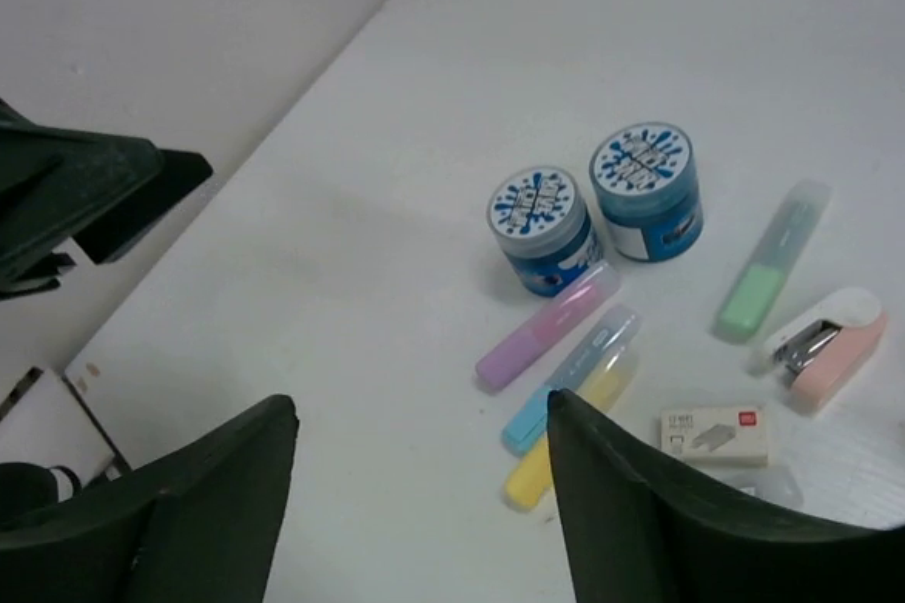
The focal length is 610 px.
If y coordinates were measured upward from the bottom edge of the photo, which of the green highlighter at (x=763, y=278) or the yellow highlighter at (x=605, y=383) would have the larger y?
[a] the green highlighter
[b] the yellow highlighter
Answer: [a] the green highlighter
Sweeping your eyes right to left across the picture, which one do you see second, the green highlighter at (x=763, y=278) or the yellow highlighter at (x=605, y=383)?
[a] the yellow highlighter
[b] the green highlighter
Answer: [a] the yellow highlighter
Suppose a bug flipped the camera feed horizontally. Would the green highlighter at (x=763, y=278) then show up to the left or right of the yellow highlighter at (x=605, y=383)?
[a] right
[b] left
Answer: [b] left
